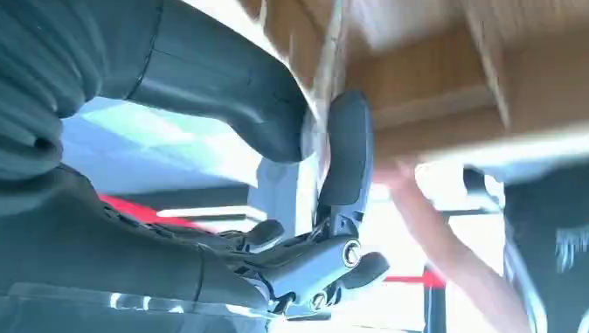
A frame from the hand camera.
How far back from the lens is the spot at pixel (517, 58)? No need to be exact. 21 cm
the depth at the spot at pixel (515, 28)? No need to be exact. 20 cm
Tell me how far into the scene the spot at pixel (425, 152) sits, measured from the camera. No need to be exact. 22 cm
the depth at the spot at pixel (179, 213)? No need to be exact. 370 cm
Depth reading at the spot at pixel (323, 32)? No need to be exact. 24 cm
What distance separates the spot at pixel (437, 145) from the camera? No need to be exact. 22 cm
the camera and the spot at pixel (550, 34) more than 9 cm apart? Yep
